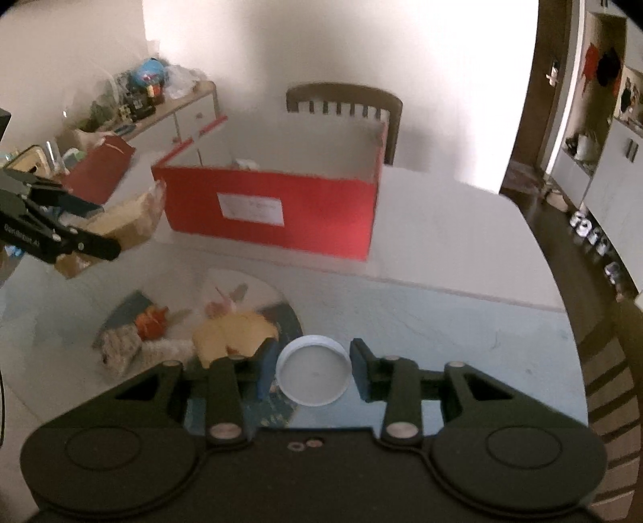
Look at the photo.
Input: Would the dark mat @ <291, 322> be more than 14 centimeters from the camera in this shot?
Output: Yes
Input: Please tell me the depth of the round white lid-like container @ <314, 372> as seen from the camera.
Output: Approximately 13.8 centimeters
Input: does pixel <150, 129> sit closer to the lens than pixel <194, 190> does
Output: No
Input: What's the distance to pixel <476, 235> from the camera position?
Output: Approximately 39.3 centimeters
Input: Using depth, how far is pixel <332, 180> from the round white lid-like container @ <314, 372>?
Output: Approximately 19.9 centimeters
